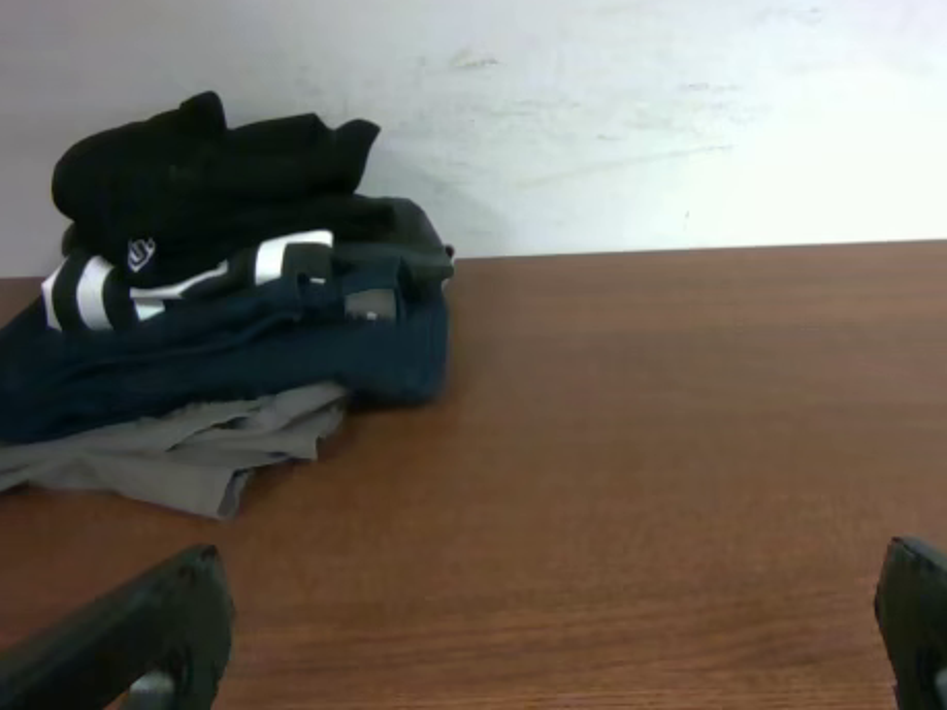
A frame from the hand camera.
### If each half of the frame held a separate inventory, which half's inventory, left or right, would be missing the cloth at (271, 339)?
right

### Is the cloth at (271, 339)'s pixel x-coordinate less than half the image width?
yes

